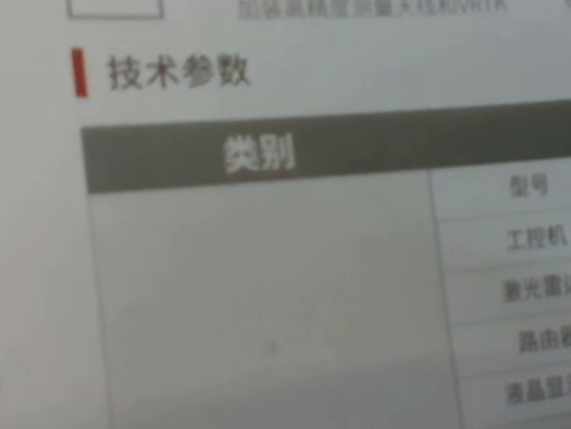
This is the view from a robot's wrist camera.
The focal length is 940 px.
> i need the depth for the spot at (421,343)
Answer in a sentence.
The spot at (421,343) sits about 12.9 centimetres away.
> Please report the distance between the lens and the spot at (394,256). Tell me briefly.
Looks like 13.0 centimetres.
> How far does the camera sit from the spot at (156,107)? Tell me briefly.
Roughly 12.2 centimetres.
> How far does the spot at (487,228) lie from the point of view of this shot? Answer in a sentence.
It's roughly 13.4 centimetres from the lens.
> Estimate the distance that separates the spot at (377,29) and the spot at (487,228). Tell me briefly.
About 3.2 centimetres, straight-line.
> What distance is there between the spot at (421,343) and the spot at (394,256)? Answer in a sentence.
My estimate is 1.2 centimetres.
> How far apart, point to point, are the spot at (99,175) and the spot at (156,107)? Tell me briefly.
Just about 1.1 centimetres.
